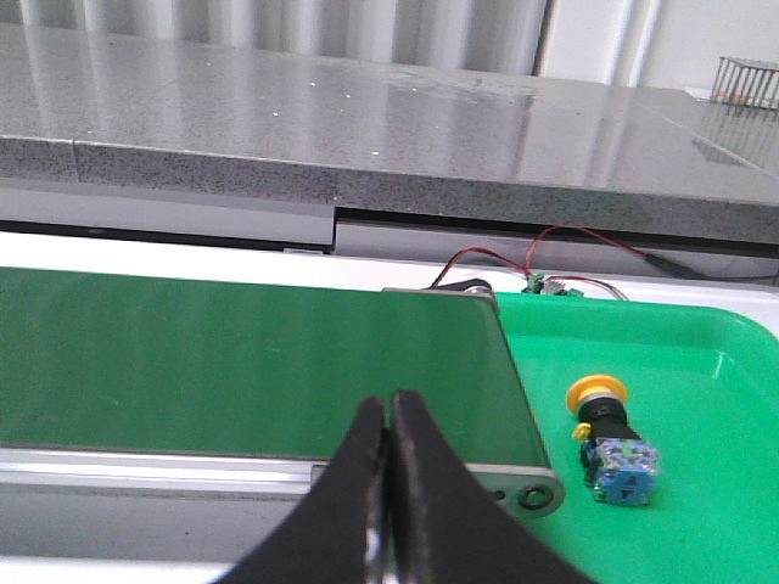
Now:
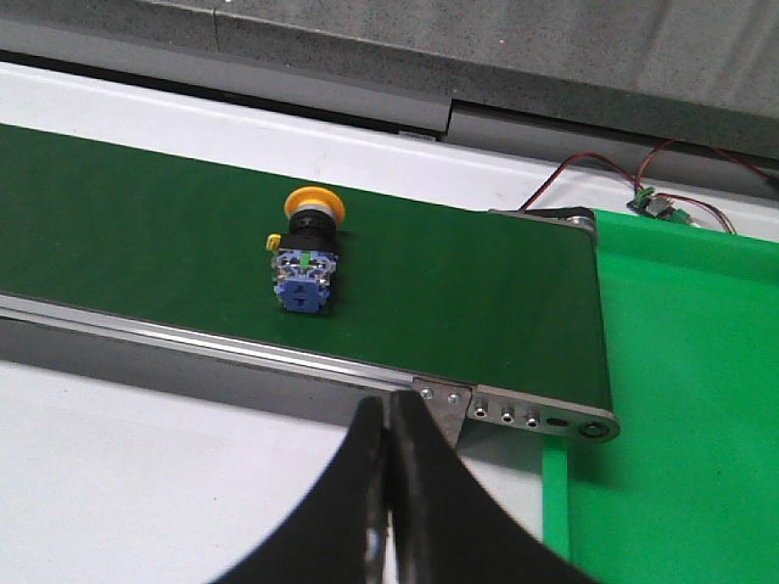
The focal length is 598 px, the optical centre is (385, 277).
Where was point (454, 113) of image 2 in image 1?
[339, 225]
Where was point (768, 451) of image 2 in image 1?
[729, 510]
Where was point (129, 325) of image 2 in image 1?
out of view
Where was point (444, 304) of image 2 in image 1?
[342, 382]
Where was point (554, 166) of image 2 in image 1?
[445, 263]
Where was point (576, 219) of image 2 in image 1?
[473, 289]
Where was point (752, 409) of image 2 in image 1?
[699, 468]
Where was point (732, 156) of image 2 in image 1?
[608, 238]
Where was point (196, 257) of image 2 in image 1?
[28, 365]
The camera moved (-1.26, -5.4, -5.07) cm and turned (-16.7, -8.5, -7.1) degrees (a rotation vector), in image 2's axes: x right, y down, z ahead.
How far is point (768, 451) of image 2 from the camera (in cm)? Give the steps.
Match in image 1: (729, 510)
Lens distortion: small
Without the rotation = (729, 510) rotated by (16.7, 8.5, 7.1) degrees = (802, 383)
Shift in y = 383 - 451 = -68 px
Pixels from centre = 383 - 277 = 106 px
Depth = (focal length * move down - pixels from centre * move ahead) / shift = (598 * (-5.4) - 106 * (-5.07)) / (-68) = (-3229.2 - (-537.42)) / (-68) = -2691.78 / (-68) = 39.6 cm
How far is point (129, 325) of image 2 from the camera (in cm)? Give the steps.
Match in image 1: out of view, so can't triangulate
Depth by eye: about 33.4 cm
